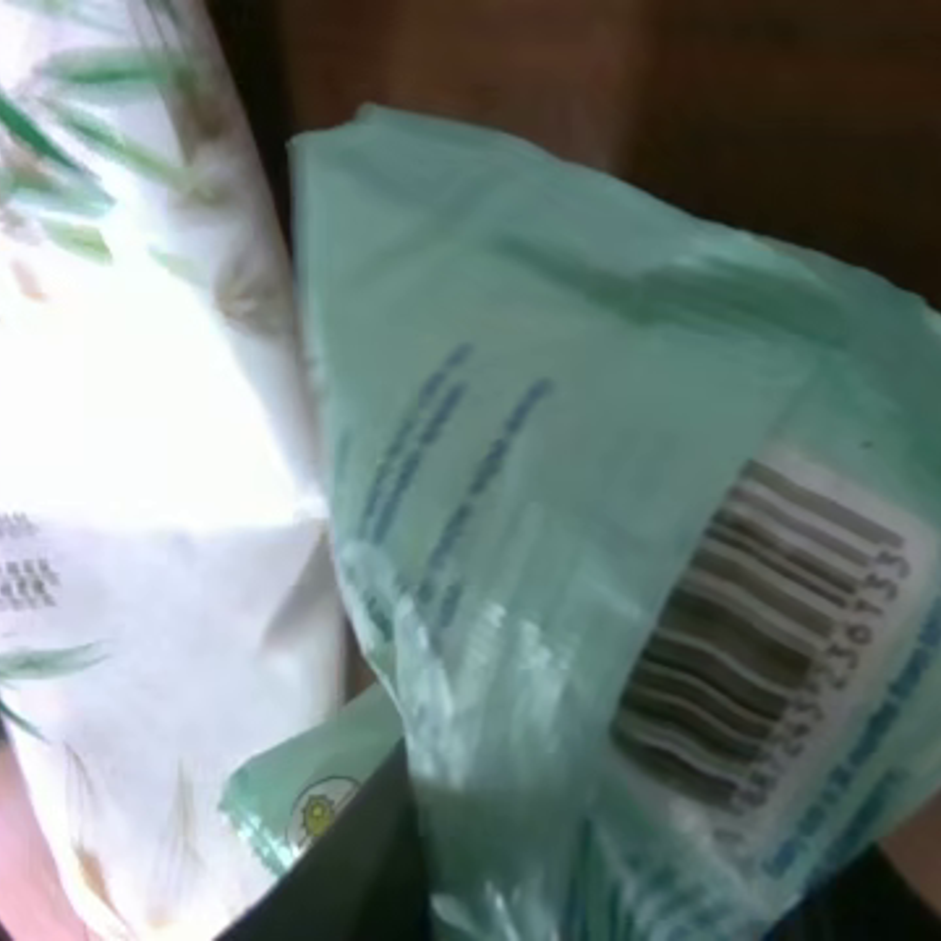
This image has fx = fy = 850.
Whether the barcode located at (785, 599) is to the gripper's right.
Yes.
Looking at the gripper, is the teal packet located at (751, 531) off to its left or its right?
right
